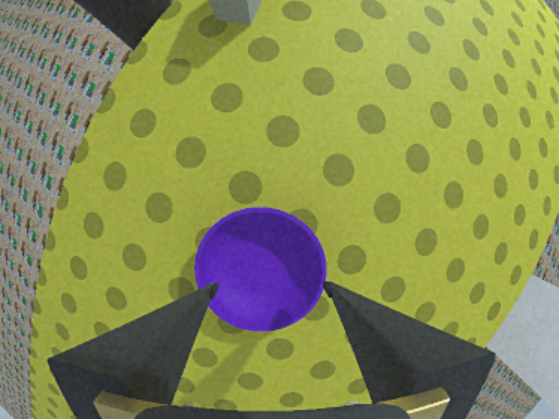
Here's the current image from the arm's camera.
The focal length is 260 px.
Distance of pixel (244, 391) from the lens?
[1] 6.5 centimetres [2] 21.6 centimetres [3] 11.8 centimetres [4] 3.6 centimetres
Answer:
2
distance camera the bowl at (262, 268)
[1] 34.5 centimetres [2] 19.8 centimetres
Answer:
2
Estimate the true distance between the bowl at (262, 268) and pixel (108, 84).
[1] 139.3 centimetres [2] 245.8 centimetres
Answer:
1
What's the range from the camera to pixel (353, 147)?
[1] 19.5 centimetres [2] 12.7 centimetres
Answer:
1
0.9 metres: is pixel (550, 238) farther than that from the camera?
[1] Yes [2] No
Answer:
1
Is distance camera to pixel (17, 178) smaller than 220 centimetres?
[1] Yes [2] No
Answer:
1
